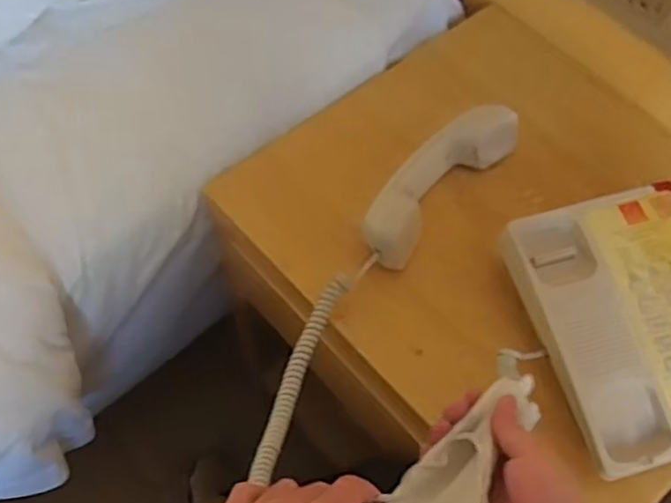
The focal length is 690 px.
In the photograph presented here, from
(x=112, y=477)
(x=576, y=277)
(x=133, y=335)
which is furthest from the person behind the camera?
(x=112, y=477)

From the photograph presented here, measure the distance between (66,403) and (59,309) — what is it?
9.3 centimetres

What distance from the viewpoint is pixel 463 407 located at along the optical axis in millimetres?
472

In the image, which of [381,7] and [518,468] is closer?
[518,468]

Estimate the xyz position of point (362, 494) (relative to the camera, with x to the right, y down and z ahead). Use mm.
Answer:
(17, 149, 412)

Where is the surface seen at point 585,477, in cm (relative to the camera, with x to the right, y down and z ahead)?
(20.8, 18.8, 56.4)

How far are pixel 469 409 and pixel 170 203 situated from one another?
0.38 meters

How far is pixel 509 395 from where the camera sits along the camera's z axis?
472 mm

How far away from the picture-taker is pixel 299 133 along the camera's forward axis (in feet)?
2.39

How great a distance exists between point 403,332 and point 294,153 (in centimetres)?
21.9

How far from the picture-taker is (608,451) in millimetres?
533

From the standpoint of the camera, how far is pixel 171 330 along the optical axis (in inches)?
33.38

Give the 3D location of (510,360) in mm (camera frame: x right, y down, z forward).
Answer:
(142, 90, 561)

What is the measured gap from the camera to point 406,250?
0.64m

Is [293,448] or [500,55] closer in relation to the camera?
[500,55]

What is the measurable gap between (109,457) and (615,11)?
0.96m

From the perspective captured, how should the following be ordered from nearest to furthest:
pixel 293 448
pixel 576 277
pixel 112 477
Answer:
pixel 576 277, pixel 293 448, pixel 112 477

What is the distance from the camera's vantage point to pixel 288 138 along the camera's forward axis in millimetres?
725

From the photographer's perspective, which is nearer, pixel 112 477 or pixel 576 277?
pixel 576 277

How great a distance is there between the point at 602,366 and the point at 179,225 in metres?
0.43

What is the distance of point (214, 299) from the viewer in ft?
2.84

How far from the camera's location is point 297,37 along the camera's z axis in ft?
2.58
